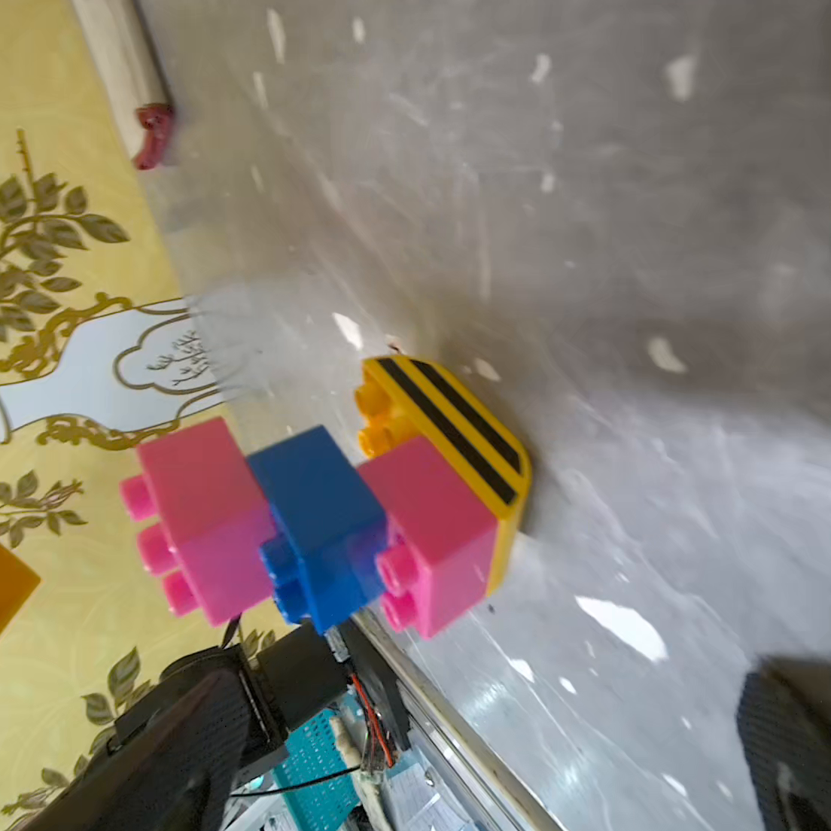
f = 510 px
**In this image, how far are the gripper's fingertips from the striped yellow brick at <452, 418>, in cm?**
6.1 cm

